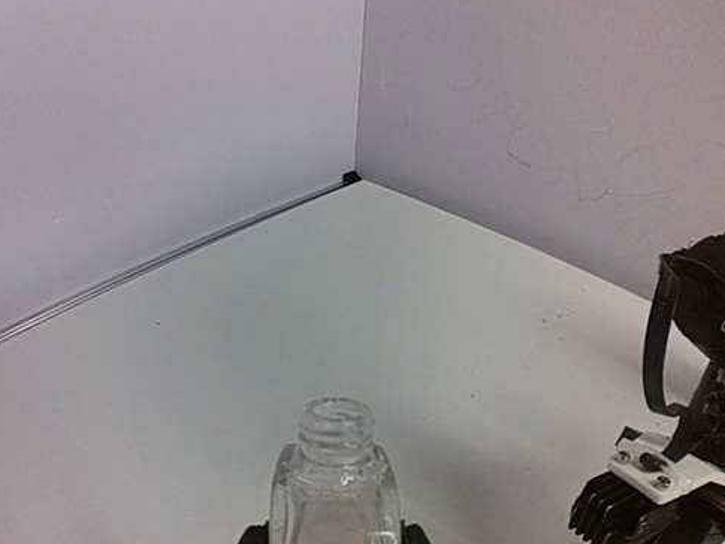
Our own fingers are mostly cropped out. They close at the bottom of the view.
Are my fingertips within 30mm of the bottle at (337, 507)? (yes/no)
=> Yes
